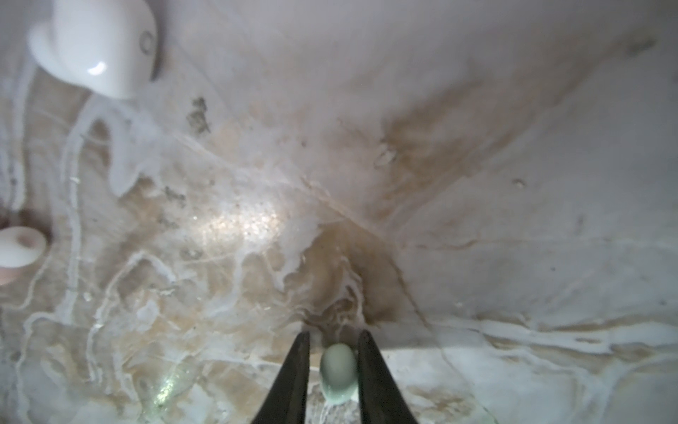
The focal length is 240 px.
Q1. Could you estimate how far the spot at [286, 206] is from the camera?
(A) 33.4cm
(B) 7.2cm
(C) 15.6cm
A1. B

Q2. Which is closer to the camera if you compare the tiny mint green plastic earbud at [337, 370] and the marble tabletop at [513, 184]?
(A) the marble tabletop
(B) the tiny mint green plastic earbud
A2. A

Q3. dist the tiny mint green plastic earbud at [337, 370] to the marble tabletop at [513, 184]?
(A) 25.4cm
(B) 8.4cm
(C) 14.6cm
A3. B

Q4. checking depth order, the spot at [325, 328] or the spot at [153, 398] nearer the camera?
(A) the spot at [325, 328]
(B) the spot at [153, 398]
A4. A

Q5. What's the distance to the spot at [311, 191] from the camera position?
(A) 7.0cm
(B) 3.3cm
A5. A

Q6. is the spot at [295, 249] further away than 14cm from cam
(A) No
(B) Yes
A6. A

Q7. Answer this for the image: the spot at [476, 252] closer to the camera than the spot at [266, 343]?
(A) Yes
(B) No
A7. A

